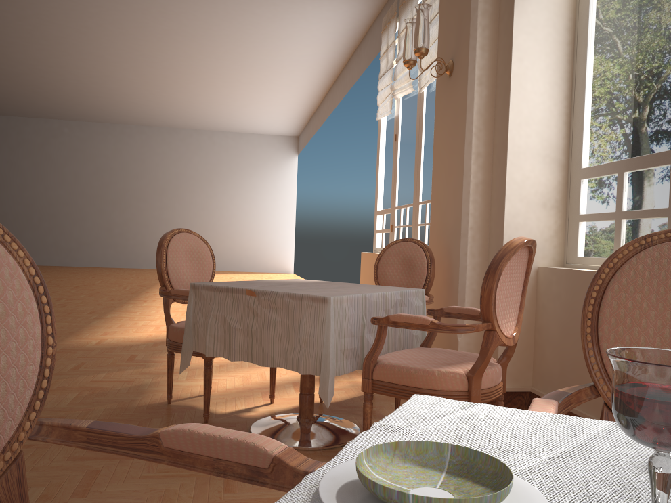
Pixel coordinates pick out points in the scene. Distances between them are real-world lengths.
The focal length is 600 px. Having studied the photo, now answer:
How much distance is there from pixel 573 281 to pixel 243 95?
1110 centimetres

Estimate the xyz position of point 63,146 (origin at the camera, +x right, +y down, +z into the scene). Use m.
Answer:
(-7.43, -2.87, 16.46)

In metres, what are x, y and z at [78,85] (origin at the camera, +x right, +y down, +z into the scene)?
(-5.39, -3.47, 12.61)

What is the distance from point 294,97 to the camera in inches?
507

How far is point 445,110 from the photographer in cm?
366

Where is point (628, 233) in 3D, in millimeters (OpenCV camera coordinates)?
(1322, -82, 2715)

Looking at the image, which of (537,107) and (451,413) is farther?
(537,107)

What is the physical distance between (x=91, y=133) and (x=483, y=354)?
1655 cm

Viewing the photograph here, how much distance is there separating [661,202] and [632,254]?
1567 millimetres

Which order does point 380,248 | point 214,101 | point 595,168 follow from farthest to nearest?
point 214,101, point 380,248, point 595,168

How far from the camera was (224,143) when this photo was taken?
56.5ft

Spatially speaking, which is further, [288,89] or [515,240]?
[288,89]

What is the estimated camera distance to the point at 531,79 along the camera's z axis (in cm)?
316

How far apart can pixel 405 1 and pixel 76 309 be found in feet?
16.7

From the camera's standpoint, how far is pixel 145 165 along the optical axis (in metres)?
16.8

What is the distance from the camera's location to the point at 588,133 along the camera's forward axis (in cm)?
305

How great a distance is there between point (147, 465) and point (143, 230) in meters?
15.4

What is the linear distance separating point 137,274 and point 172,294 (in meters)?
11.8

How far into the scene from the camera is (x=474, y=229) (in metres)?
3.31

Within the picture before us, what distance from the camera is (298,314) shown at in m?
2.32

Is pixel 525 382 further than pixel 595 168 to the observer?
Yes

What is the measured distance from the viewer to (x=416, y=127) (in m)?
5.89

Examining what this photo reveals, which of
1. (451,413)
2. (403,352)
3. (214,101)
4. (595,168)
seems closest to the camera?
(451,413)
